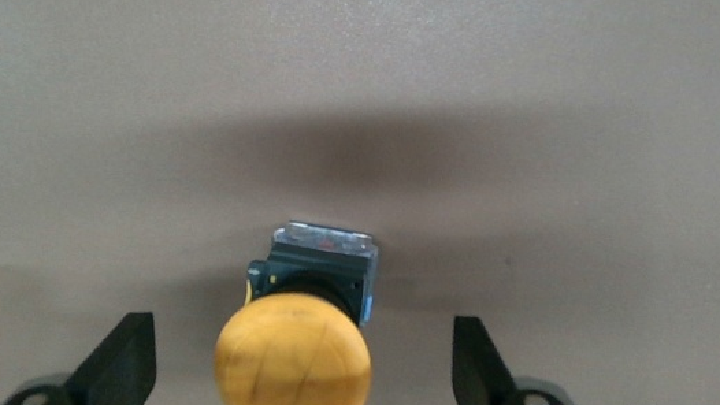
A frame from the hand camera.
1. how far to the yellow button near x=290, y=361 from the fingertips
Give it in mm. Tell me briefly.
My estimate: 38 millimeters.
